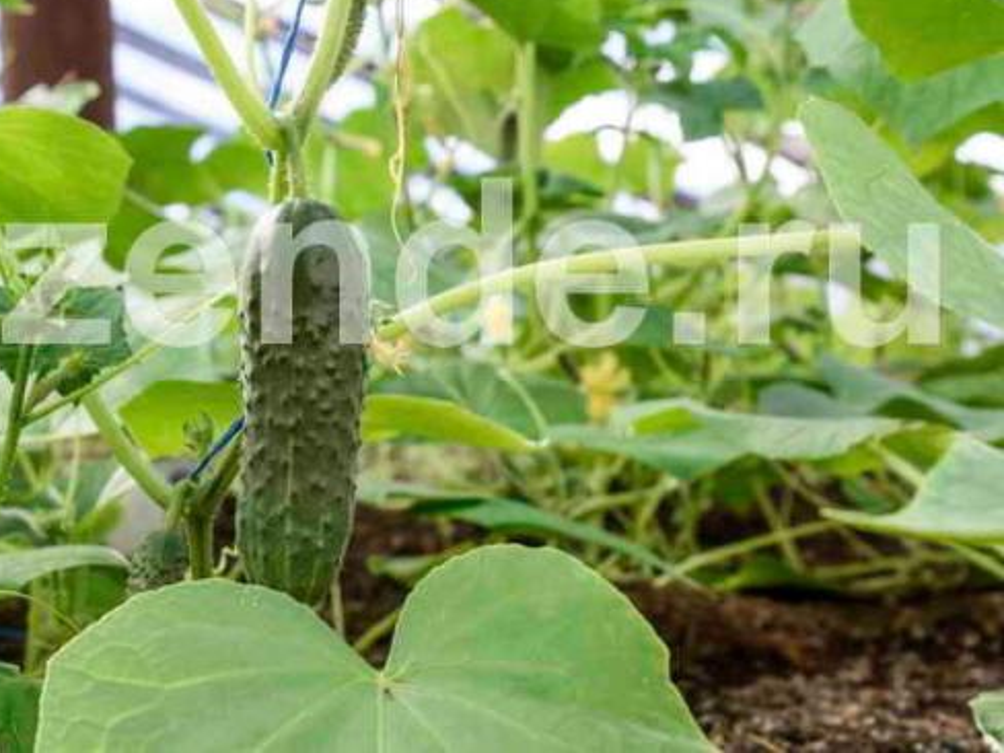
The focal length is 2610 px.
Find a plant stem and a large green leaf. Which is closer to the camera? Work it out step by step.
Plant stem: at (620, 258), depth ≈ 77.0 cm
Large green leaf: at (719, 435), depth ≈ 98.9 cm
Compare the depths: 77.0 < 98.9
Answer: plant stem
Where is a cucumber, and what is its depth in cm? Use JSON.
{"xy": [299, 406], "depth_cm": 70.8}
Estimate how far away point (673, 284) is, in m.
1.341
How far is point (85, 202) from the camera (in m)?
0.888
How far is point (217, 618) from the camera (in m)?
0.673
